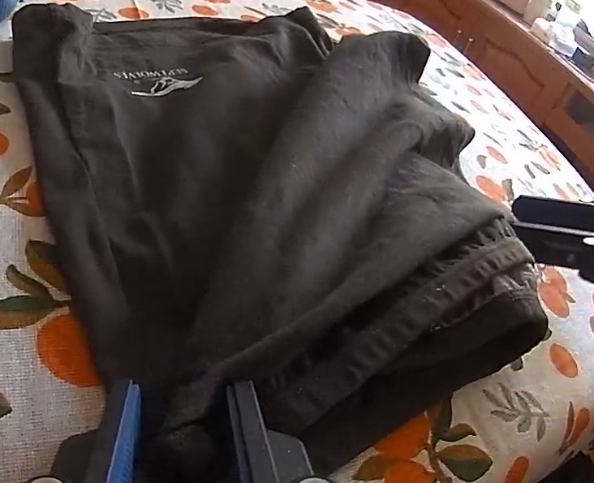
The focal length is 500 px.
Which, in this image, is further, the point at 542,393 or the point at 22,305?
the point at 542,393

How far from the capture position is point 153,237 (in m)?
0.162

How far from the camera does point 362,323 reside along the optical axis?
0.484 feet

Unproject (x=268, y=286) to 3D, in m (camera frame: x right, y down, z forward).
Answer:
(-0.008, 0.013, 0.146)

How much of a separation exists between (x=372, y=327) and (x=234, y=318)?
1.59 inches

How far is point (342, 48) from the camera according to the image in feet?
0.830

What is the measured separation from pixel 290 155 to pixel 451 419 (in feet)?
0.375

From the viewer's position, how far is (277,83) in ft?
0.829

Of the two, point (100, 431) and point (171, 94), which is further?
point (171, 94)

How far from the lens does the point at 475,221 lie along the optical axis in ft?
0.583

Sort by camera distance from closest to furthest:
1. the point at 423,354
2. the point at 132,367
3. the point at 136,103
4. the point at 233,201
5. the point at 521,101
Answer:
the point at 132,367 < the point at 423,354 < the point at 233,201 < the point at 136,103 < the point at 521,101

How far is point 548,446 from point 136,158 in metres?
0.209

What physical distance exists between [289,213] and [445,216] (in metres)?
0.058

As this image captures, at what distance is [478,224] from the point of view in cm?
17.7

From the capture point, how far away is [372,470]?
142 mm

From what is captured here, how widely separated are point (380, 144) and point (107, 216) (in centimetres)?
11.6

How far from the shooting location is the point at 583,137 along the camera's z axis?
4.150ft

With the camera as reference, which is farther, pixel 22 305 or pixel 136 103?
pixel 136 103

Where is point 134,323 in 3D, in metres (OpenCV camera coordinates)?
(-0.048, 0.024, 0.141)

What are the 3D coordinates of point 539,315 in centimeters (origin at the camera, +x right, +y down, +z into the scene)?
(9.0, 2.5, 16.7)

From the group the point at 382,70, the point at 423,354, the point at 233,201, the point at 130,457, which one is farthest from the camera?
the point at 382,70

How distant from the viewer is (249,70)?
0.254 metres
